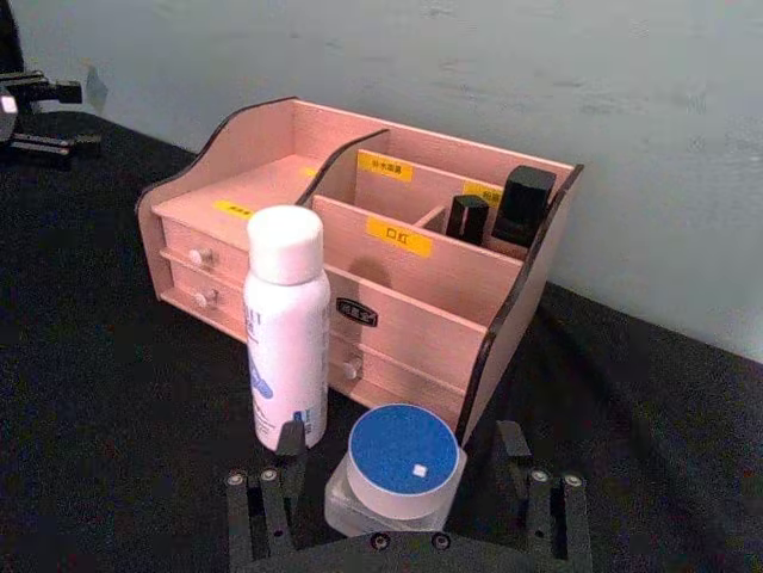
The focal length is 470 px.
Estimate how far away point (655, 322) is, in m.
0.440
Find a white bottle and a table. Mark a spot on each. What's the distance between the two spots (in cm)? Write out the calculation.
White bottle: at (287, 324), depth ≈ 22.9 cm
Table: at (109, 395), depth ≈ 31.2 cm
Offset in the image plane ≈ 14.7 cm
Depth offset = 31.2 - 22.9 = 8.3 cm
Straight-line distance = √(offset in the image plane² + depth offset²) = √(14.7² + 8.3²) = 16.9 cm
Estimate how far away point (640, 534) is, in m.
0.257
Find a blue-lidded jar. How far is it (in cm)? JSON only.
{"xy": [394, 463], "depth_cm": 21.3}
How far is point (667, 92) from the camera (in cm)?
35.8
